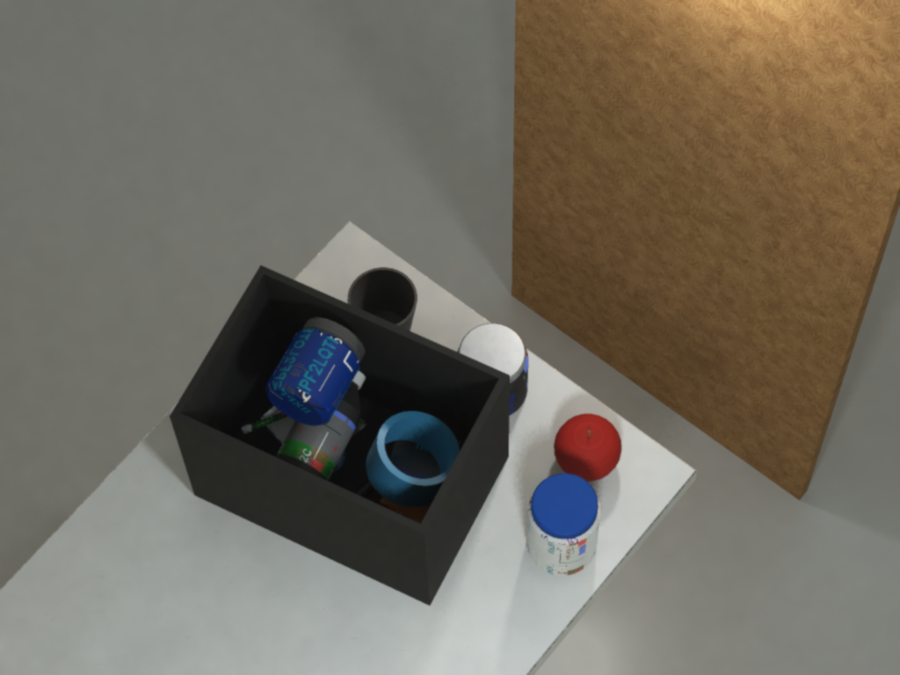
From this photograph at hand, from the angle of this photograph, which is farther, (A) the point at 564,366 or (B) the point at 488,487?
(A) the point at 564,366

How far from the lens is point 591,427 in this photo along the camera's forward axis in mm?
2531

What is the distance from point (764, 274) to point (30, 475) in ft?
3.845

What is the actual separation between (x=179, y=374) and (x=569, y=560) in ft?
3.673

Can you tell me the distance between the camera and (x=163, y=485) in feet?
8.481

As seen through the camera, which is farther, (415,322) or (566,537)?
(415,322)

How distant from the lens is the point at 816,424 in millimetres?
3100

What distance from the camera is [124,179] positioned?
3.595 meters

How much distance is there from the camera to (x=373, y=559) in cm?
246.8

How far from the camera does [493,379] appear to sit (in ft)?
7.884

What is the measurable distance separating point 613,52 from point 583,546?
2.049 ft

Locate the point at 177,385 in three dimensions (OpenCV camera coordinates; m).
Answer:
(-0.412, 0.073, 3.434)

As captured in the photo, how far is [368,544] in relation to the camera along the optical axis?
2432mm

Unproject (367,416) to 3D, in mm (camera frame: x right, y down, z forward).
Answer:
(-95, 91, 2615)

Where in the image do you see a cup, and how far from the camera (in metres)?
[385,295], 2.647 metres

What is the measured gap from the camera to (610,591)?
3.277m

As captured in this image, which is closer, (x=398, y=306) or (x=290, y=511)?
(x=290, y=511)

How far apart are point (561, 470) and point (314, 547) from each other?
29.5cm

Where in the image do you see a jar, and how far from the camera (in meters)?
[315,372], 2.397 meters
